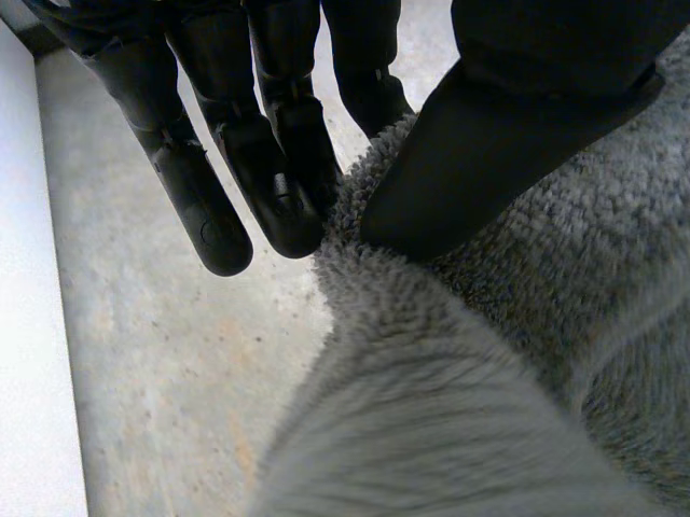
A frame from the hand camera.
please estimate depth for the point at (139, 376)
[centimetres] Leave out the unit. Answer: 67
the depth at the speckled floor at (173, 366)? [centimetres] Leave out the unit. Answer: 66
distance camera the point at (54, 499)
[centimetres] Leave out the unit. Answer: 57
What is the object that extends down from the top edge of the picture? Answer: It is a black robotic hand with several jointed fingers.
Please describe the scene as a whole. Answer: A black robotic hand reaches in from the top and pinches a fold of fuzzy grey fabric. The fabric fills much of the right and lower parts of the view, over a pale, mottled surface. A plain white strip runs along the left edge.
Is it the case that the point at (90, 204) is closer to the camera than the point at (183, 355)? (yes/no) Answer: No
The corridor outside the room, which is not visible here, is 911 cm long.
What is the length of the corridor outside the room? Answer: The corridor outside the room is 911 cm long.
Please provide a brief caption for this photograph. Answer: Robotic hand pinching fuzzy grey fabric
